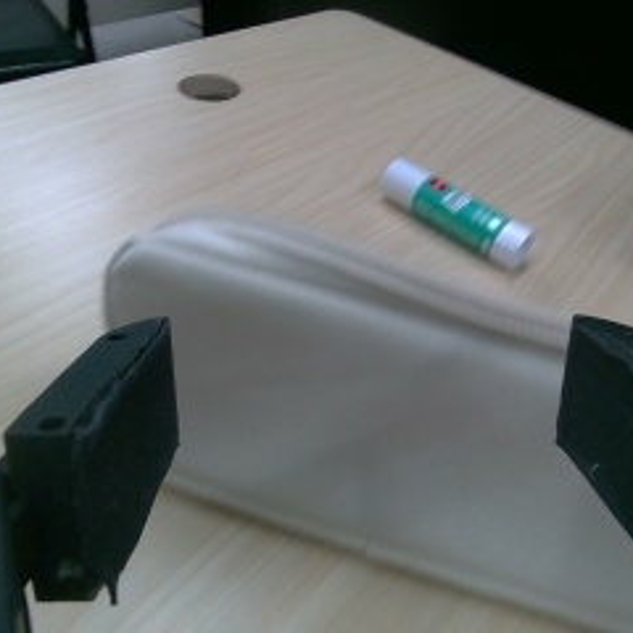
The width across the glue stick near (457, 212) works out to 0.03 meters.
In the real world, the longest dimension of the glue stick near (457, 212) is about 0.10 meters.
